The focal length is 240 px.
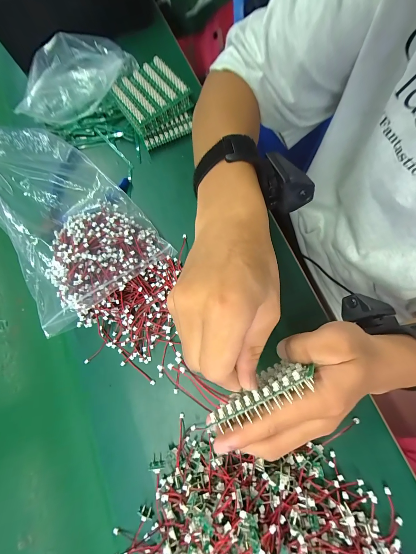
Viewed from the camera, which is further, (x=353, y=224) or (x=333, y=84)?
(x=353, y=224)

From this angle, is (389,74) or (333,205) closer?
(389,74)

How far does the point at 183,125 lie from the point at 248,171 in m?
0.214

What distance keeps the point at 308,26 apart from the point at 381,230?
20.4 cm

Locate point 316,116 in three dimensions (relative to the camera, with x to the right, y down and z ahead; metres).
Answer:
(0.127, -0.188, 0.279)

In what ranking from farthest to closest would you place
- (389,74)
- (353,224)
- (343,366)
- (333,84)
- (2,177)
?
(353,224) > (2,177) > (333,84) > (389,74) > (343,366)

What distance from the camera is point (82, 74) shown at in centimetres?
35.8

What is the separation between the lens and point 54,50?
1.064ft

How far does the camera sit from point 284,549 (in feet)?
0.652

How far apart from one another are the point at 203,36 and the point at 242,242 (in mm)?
1226

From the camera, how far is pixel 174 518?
0.231 m

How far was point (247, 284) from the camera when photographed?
13.0 cm

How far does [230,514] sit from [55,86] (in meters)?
0.578

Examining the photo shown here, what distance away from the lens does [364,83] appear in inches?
8.45

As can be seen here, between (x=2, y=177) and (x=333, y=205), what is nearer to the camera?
(x=2, y=177)

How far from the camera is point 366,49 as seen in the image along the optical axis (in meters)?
0.191

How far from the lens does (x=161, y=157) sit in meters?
0.348

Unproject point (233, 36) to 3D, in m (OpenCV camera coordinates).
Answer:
(0.025, -0.235, 0.232)

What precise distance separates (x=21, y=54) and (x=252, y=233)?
0.485 metres

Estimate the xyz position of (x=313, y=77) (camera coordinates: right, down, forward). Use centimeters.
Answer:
(9.8, -18.6, 22.2)

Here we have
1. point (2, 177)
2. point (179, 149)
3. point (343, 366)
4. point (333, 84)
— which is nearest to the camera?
point (343, 366)

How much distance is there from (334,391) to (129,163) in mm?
360

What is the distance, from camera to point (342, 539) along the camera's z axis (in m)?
0.215
